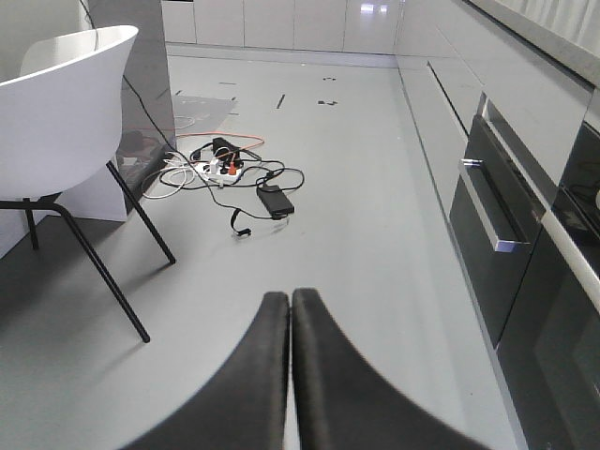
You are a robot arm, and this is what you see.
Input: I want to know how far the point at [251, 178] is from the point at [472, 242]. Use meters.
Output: 1.0
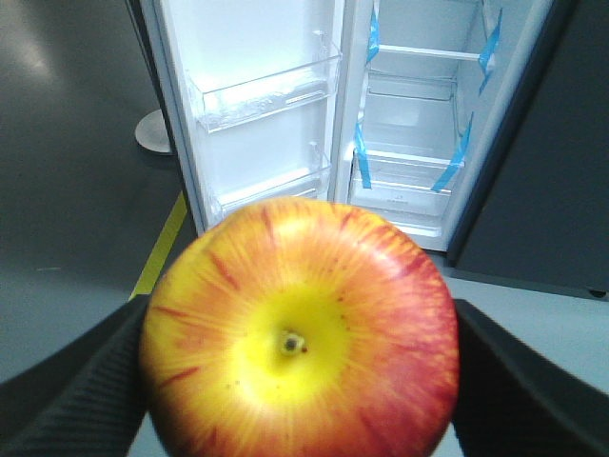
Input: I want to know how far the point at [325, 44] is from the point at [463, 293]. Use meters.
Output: 0.9
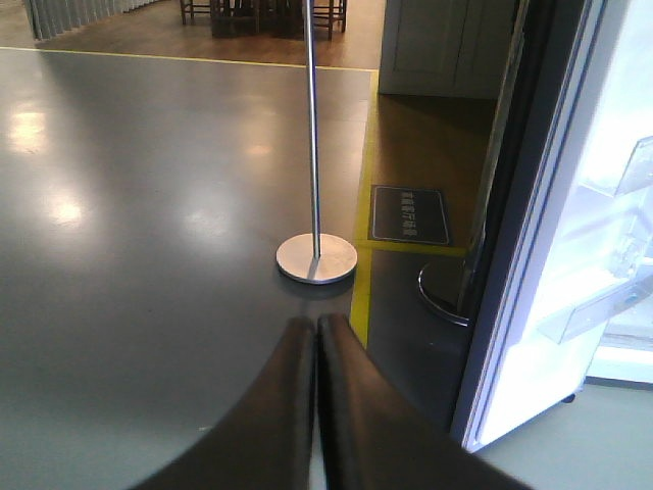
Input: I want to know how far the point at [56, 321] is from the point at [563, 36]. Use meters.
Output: 1.4
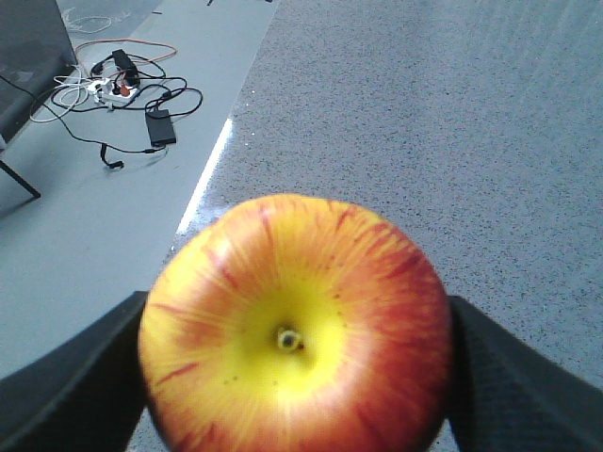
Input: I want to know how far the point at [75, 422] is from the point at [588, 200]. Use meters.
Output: 0.6
